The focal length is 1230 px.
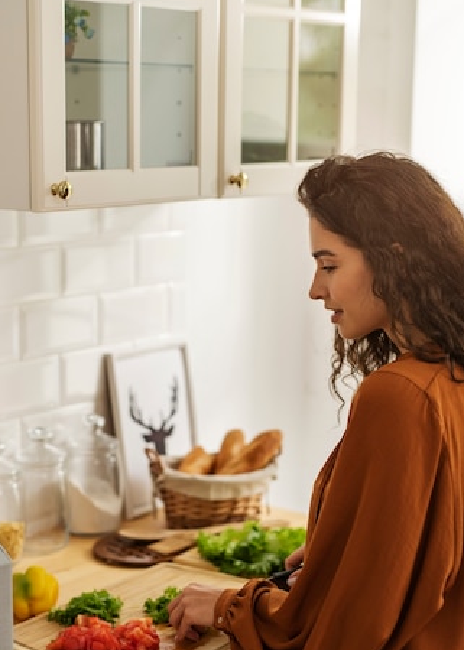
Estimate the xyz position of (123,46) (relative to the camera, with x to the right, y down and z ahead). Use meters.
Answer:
(-0.18, -0.47, 2.09)

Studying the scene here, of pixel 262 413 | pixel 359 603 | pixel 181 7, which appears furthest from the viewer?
pixel 262 413

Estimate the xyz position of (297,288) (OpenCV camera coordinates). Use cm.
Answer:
(18, -10, 332)

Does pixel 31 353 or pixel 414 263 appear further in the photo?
pixel 31 353

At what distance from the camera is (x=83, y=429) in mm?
2684

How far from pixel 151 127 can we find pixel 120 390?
0.78 meters

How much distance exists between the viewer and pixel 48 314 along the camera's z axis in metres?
2.62

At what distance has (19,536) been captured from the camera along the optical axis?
7.83 feet

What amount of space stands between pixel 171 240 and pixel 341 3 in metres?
0.68

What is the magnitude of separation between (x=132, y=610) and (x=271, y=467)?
579mm

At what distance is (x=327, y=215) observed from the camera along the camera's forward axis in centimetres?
186

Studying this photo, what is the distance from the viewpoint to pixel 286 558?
235 cm

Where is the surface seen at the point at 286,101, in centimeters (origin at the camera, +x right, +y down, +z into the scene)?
(11, -45, 250)

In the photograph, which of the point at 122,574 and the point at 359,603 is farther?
the point at 122,574

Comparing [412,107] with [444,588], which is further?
[412,107]

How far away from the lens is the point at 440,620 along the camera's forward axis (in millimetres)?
1766

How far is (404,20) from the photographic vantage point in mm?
2932

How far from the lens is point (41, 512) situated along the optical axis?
259cm

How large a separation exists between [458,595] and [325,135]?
46.7 inches

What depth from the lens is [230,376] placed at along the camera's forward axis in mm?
3155

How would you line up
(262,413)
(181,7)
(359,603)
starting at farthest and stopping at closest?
(262,413) → (181,7) → (359,603)

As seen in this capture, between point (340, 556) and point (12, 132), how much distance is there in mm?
827

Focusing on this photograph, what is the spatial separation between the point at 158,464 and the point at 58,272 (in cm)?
46
